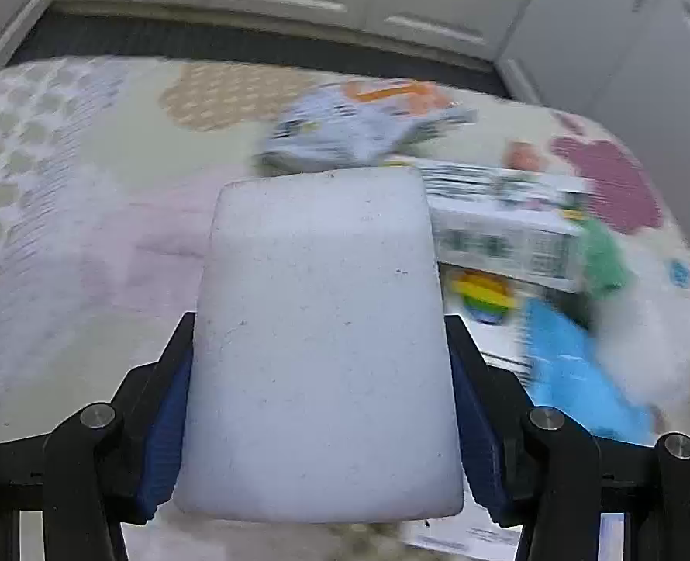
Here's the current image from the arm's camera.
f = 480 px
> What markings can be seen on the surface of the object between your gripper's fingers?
Small dark specks
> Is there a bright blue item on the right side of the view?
Yes
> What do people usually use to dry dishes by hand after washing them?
A tea towel
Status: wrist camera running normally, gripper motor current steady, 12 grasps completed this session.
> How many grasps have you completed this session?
I have completed 12 grasps this session.
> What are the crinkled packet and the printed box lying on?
A patterned cloth
> How far is it from the white foam block seen at column 319, row 264 over to the point seen at column 506, row 224 (centimeters)? A rough figure will do. Just the number.
12
